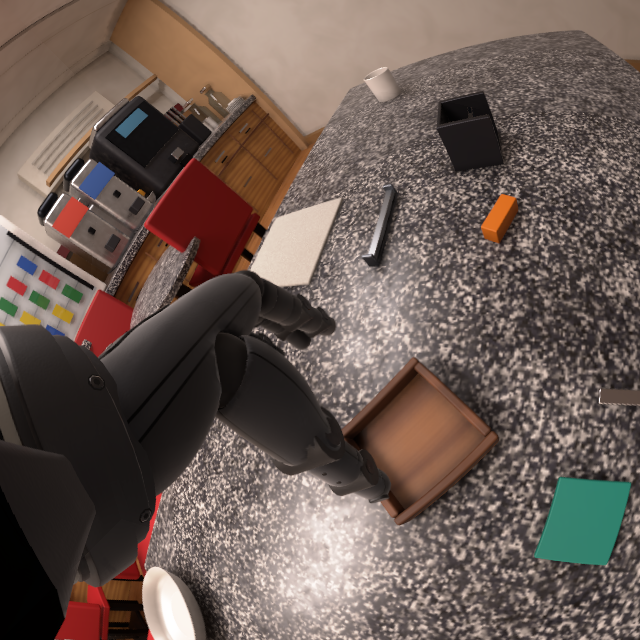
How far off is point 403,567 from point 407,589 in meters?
0.028

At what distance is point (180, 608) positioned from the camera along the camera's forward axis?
32.9 cm

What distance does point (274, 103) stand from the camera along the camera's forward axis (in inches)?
103.42

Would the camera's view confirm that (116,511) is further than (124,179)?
No

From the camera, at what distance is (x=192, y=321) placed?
0.262 ft

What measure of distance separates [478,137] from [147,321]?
493 mm

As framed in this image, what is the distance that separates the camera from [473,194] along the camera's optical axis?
389mm

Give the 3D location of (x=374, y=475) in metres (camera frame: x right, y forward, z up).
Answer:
(0.025, 0.121, -0.071)

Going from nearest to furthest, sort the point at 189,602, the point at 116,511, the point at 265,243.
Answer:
the point at 116,511 → the point at 189,602 → the point at 265,243

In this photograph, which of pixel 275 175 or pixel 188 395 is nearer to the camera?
pixel 188 395

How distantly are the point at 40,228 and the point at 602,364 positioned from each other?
142.43 inches

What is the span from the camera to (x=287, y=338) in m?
0.214

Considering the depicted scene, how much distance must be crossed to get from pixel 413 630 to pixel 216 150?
298.5cm

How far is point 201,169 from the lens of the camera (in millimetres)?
1301

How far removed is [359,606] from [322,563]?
7.4cm

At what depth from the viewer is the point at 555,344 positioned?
0.239 meters

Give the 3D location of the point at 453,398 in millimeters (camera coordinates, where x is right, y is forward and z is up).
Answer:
(131, 262, -77)

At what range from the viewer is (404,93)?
701 mm

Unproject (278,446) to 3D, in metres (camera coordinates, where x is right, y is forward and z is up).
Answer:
(-0.014, 0.092, -0.042)

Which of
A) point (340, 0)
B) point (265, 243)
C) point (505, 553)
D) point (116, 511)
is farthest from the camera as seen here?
point (340, 0)

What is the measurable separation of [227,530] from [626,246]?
2.285ft

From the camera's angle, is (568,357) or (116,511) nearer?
(116,511)

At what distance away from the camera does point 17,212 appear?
1645 millimetres
